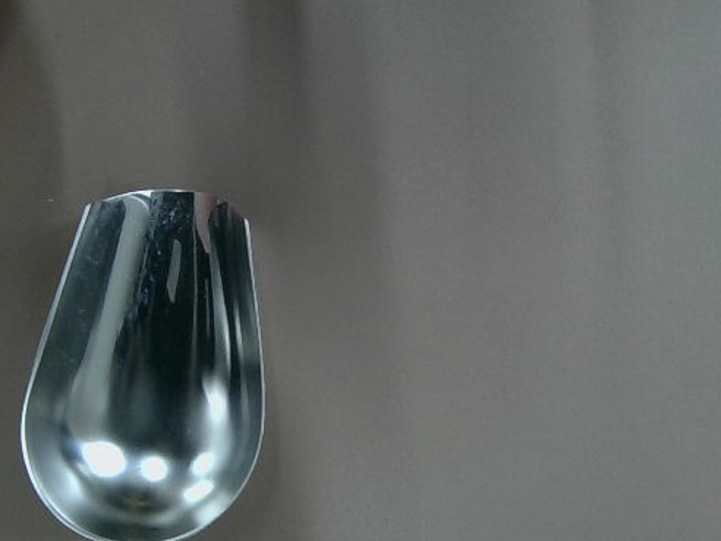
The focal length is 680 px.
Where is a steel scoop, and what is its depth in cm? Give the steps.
Position in the image: (144, 405)
Endpoints: (22, 431), (261, 431)
Size in pixels = 261 - 22 = 239 px
Actual size: about 9.5 cm
Distance from the camera = focal length * actual size / size in pixels = 680 * 9.5 / 239 = 27.0 cm
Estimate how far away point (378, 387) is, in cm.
30.3
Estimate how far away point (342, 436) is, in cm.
30.5
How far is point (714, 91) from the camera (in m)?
0.289
